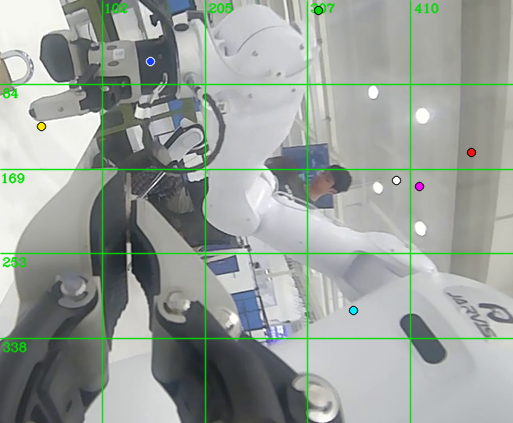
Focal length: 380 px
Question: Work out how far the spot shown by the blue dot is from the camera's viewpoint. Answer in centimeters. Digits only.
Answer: 36

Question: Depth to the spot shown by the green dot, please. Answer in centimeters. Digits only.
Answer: 510

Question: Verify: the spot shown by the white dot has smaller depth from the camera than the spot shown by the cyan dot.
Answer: no

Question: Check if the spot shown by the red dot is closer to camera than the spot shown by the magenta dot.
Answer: yes

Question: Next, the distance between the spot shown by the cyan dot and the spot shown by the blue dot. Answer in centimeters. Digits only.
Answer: 40

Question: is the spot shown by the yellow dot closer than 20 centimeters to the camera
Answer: no

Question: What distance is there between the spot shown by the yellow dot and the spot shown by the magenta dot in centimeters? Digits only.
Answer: 541

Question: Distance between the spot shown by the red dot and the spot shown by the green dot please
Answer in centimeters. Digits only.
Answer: 241

